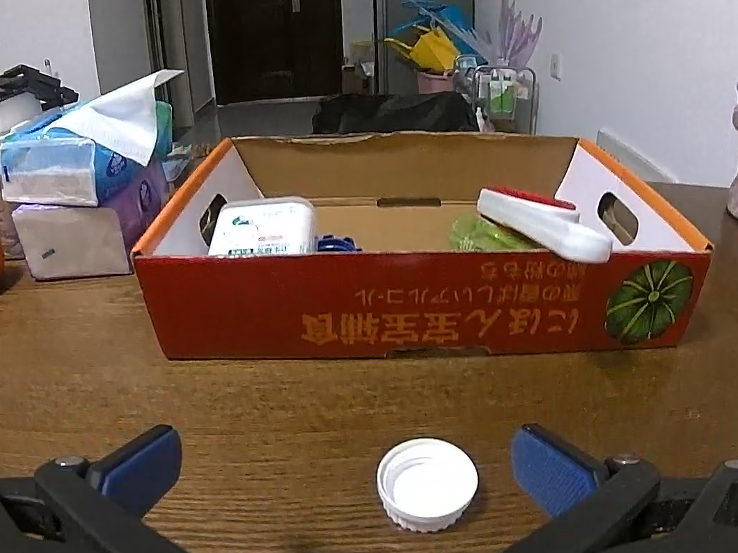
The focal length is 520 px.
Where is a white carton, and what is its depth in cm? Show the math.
Position in the image: (264, 227)
Edges: (214, 228), (315, 225)
Size in pixels = √((315 - 214)² + (228 - 225)²) = 101 px
Real size ≈ 6.2 cm
Distance from the camera = focal length · real size / size in pixels = 520 · 6.2 / 101 = 31.9 cm
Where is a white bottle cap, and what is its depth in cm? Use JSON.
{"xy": [428, 493], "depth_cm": 19.8}
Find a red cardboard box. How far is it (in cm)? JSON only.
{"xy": [421, 310], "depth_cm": 26.9}
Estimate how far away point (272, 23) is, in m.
4.04
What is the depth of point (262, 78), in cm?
430.1
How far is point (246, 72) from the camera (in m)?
4.27
